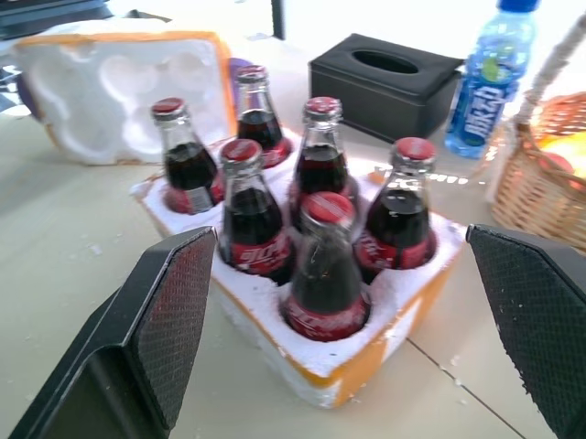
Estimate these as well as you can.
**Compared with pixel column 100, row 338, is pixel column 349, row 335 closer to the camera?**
no

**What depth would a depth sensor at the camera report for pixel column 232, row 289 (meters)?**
0.247

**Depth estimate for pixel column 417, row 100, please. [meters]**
0.470

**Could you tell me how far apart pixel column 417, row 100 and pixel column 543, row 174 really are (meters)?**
0.204

